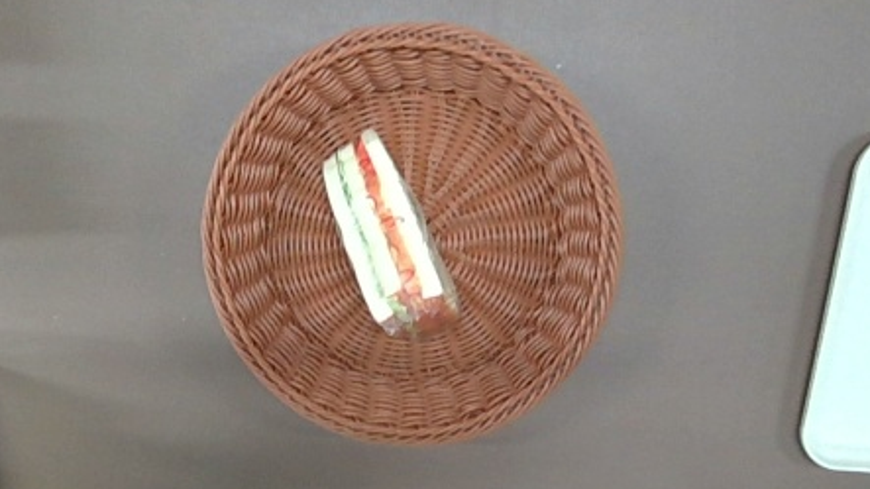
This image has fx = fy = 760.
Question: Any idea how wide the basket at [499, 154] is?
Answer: approximately 29.0cm

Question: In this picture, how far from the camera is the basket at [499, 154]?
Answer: approximately 55.4cm

